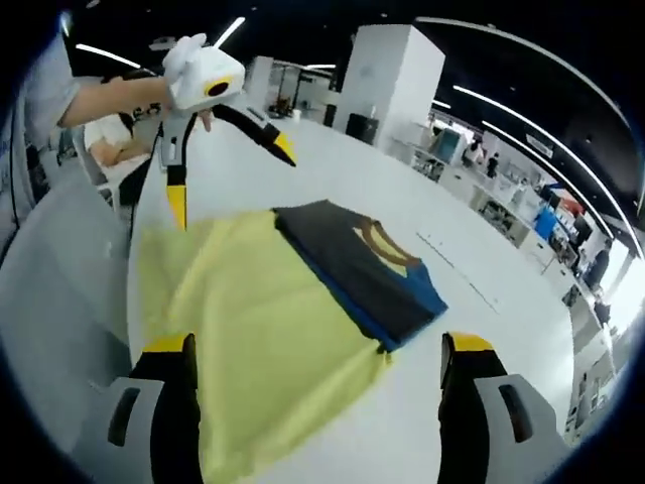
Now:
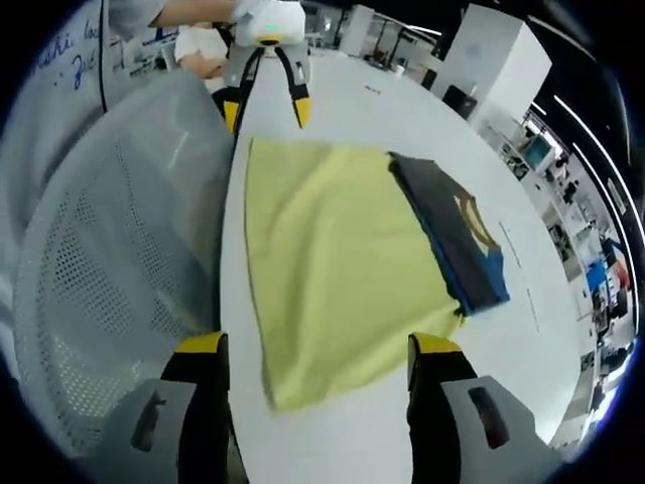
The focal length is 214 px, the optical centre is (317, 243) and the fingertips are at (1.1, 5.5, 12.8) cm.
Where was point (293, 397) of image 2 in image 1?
[218, 471]
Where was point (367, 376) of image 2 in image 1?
[288, 442]
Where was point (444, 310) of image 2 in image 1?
[363, 353]
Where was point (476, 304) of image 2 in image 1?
[401, 333]
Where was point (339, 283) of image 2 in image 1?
[234, 361]
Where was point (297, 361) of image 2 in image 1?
[212, 442]
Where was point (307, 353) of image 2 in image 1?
[220, 432]
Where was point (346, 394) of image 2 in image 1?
[275, 462]
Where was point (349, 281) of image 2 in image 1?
[244, 356]
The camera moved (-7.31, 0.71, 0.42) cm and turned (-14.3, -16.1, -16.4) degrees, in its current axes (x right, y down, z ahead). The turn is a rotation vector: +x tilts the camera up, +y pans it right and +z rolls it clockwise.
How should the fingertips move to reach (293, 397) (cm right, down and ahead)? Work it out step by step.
Match in image 1: (218, 471)
Lens distortion: too large to triangulate
Depth ≈ 14.6 cm
Right of the camera ≈ -2.1 cm
Down from the camera ≈ 13.1 cm
From the fingertips = (right, down, depth) - fingertips = (-2.1, 13.1, 14.6) - (1.1, 5.5, 12.8) = (-3.2, 7.6, 1.8) cm
Between the fingers? no
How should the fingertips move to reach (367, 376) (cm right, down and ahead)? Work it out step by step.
Match in image 1: (288, 442)
Lens distortion: too large to triangulate
Depth ≈ 16.8 cm
Right of the camera ≈ 4.6 cm
Down from the camera ≈ 12.5 cm
From the fingertips = (right, down, depth) - fingertips = (4.6, 12.5, 16.8) - (1.1, 5.5, 12.8) = (3.5, 7.0, 4.0) cm
Between the fingers? no
